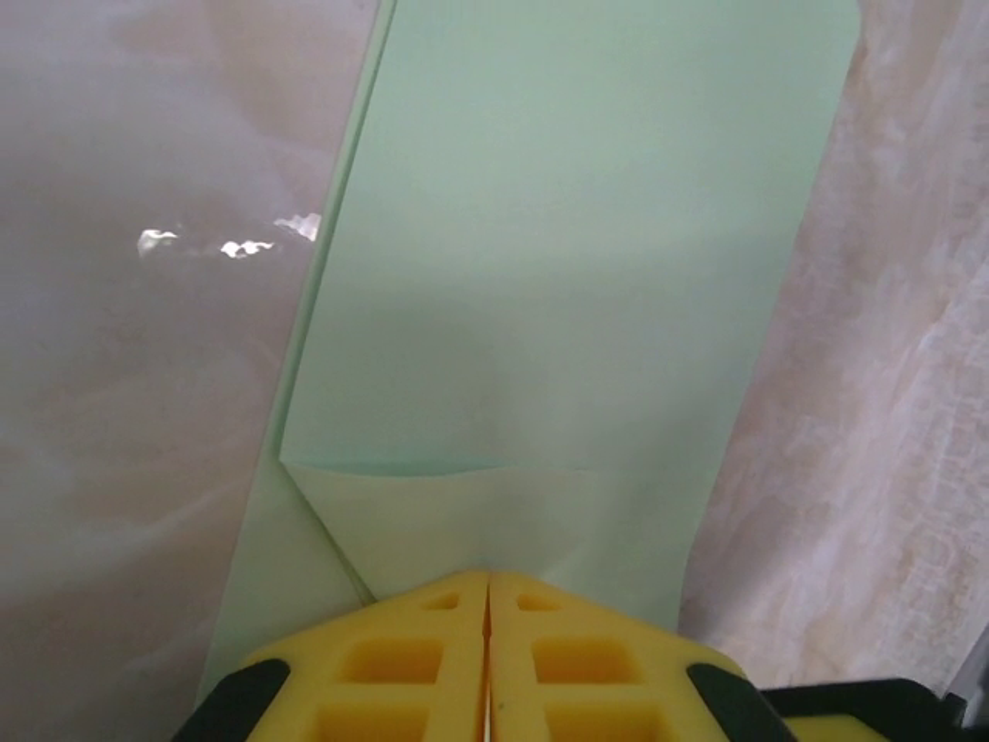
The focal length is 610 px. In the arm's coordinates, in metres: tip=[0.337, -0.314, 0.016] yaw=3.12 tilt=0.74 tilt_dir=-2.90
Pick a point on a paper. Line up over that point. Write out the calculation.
Paper: pixel (578, 186)
Where the gripper would land: (486, 595)
Error right in the image ≈ 0.017 m
Error up in the image ≈ 0.061 m
Image right, in the arm's axes = (cos(yaw), sin(yaw)) = (cos(3.12), sin(3.12)) = (-1.000, 0.022)
Image up, in the arm's axes = (-sin(yaw), cos(yaw)) = (-0.022, -1.000)
Move = error right × image right + error up × image up = 0.017 × (-1.000, 0.022) + 0.061 × (-0.022, -1.000) = (-0.018, -0.061) m
Goal = tip + move = (0.337, -0.314) + (-0.018, -0.061) = (0.319, -0.375) m
Distance to move = √((-0.018)² + (-0.061)²) = 0.064 m
Lined up before moving (within 0.02 m)? 0.064 ≥ 0.02, so no
